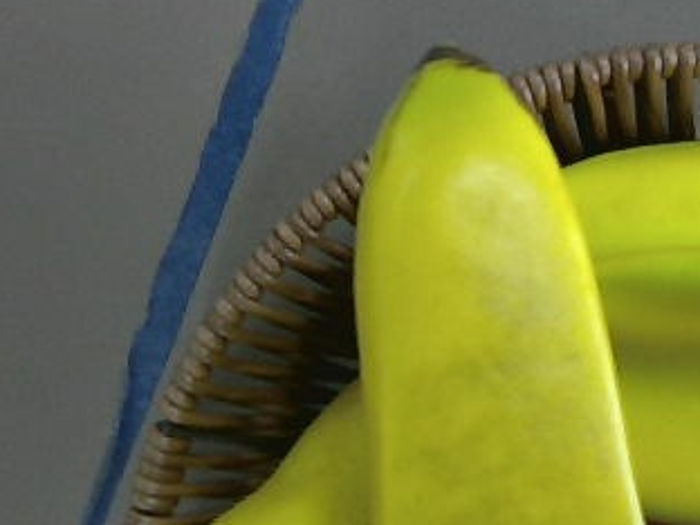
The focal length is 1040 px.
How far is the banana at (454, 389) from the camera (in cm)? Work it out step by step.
Actual span ~ 3.4 cm
Opposite edges: (365, 399), (613, 374)
Span in pixels = sqrt((613 - 365)**2 + (399 - 374)**2) = 249 px
Distance = focal length * actual span / span in pixels = 1040 * 3.4 / 249 = 14.2 cm
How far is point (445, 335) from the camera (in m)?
0.139
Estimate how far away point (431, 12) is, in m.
0.246
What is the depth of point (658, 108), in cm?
20.5
